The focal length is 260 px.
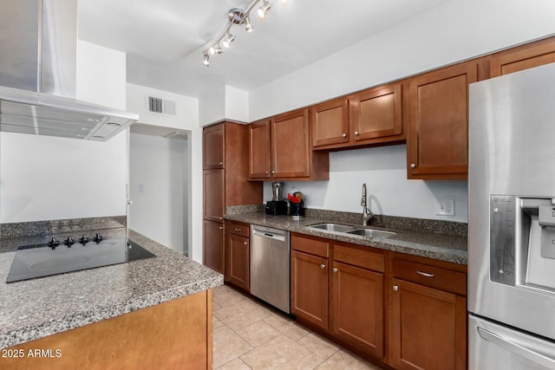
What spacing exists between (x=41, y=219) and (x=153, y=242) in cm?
119

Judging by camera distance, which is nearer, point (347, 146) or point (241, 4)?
point (241, 4)

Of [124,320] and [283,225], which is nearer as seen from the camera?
[124,320]

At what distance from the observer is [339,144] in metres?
2.38

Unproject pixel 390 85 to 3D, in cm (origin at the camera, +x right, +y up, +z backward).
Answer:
(88, 77, -203)

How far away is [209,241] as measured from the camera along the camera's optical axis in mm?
3551

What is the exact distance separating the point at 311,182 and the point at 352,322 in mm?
1533

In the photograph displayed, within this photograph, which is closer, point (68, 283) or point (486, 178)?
point (68, 283)

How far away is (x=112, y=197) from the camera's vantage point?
240 cm

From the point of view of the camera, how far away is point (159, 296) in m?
0.90

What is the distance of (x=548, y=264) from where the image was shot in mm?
1053

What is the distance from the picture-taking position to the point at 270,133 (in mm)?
3084

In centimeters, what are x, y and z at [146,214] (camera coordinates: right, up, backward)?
(-210, -47, -422)

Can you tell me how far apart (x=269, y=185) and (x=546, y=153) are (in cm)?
281

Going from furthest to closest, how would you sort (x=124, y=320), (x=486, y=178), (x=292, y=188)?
(x=292, y=188) > (x=486, y=178) > (x=124, y=320)

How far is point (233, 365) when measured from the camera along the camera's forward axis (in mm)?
1842

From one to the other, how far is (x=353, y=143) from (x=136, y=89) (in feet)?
8.74

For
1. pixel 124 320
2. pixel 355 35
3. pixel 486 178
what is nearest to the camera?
pixel 124 320

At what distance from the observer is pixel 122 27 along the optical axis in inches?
80.9

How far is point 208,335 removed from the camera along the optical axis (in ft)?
3.51

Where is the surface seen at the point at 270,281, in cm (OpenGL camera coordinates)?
(-7, -95, -260)

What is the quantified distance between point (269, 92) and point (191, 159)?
142 centimetres

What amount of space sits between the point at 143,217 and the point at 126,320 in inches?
144
